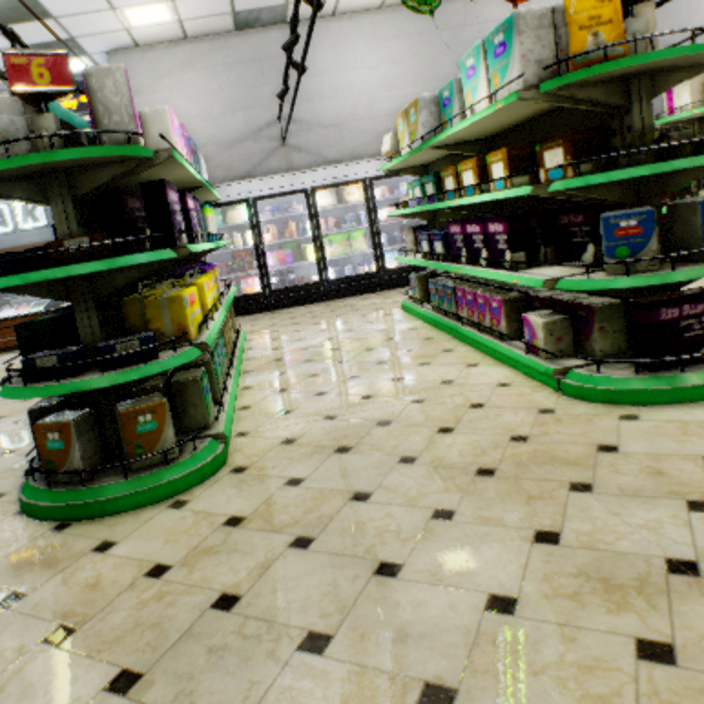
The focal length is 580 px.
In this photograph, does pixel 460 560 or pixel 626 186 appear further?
pixel 626 186

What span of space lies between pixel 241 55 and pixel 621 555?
10.3 meters

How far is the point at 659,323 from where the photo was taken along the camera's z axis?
3571 mm

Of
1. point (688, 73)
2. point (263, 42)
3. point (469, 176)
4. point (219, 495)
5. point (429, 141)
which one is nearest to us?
point (219, 495)

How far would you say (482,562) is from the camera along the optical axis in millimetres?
2288

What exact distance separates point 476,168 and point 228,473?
120 inches

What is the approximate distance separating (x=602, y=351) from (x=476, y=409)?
3.08 ft

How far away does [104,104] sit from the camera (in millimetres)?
3093

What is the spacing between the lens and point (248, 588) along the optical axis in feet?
7.59

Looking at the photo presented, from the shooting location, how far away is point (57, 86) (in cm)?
298

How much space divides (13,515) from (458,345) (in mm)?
3888

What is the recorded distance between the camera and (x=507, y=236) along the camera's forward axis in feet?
14.3

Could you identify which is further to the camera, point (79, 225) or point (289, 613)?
point (79, 225)

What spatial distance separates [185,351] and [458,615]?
6.77ft

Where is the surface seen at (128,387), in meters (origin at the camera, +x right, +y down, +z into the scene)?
(-1.34, 0.21, 3.40)

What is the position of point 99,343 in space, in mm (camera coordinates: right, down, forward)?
(-1434, -51, 3183)

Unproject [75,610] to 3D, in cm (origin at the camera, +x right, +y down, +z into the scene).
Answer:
(-110, 102, 231)

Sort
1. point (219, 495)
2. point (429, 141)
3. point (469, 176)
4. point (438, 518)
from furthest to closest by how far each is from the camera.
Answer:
point (429, 141), point (469, 176), point (219, 495), point (438, 518)

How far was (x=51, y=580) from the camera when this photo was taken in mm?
2540

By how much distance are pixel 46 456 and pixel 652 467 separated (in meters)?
3.08

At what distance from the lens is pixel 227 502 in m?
3.06

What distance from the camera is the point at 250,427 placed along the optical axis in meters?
4.17

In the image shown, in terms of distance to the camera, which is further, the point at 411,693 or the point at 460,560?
the point at 460,560
